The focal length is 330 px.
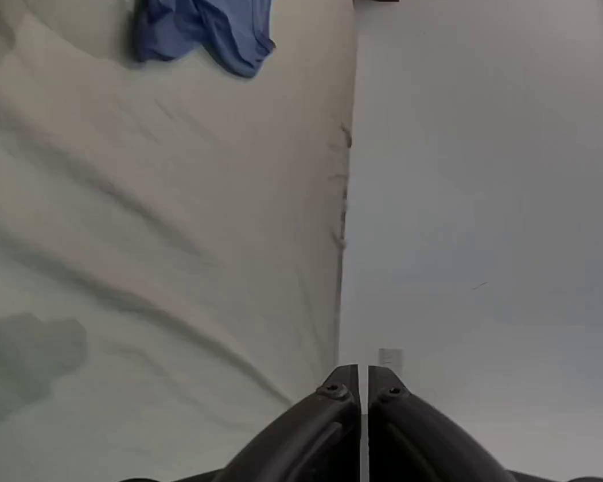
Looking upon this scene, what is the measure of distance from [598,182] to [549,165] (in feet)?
1.087

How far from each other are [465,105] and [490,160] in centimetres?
33.5

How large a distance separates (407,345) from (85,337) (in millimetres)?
1387

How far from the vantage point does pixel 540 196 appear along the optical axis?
1.296 metres

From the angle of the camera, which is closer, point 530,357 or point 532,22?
point 530,357

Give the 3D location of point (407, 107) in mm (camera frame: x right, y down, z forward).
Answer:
(532, -702, 1539)

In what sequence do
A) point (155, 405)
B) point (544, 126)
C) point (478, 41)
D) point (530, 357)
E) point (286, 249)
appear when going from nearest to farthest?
point (155, 405), point (286, 249), point (530, 357), point (544, 126), point (478, 41)

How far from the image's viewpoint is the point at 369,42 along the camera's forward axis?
1.660 metres

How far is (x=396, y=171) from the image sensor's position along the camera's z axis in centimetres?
149.9

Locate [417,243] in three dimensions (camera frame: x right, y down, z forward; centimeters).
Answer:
(53.0, 1.1, 142.6)

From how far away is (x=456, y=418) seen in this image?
1252 millimetres

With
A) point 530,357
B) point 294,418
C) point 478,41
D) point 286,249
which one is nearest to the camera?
point 294,418

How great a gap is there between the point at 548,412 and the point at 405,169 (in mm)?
1438

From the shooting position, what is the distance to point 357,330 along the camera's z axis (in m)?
1.434

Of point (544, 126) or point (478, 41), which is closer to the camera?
point (544, 126)

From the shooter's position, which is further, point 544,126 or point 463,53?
point 463,53

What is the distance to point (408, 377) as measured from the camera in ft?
4.410

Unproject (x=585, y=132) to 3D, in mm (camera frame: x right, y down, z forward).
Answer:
(1553, -617, 1258)

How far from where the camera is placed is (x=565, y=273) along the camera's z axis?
3.973 ft

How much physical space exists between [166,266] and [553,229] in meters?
1.659

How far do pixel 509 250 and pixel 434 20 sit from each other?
1.463m

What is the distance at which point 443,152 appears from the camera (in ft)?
4.779

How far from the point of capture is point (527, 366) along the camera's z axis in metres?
1.201
